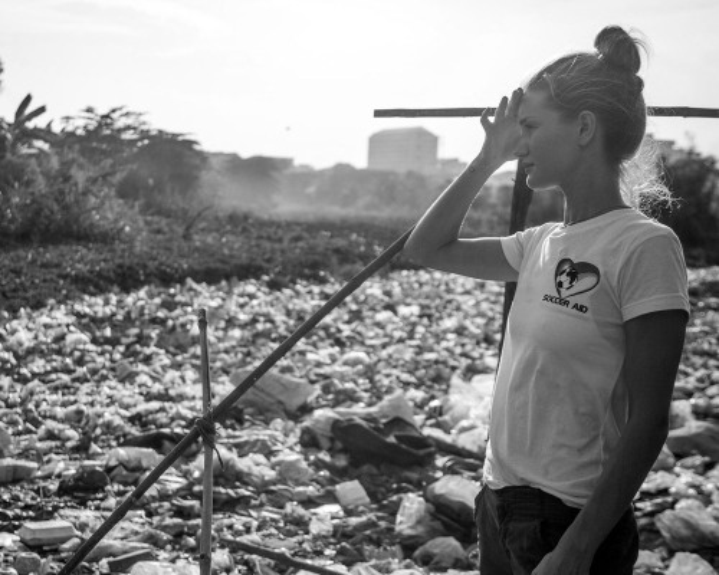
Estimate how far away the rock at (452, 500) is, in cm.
313.5
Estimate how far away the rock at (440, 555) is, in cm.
288.9
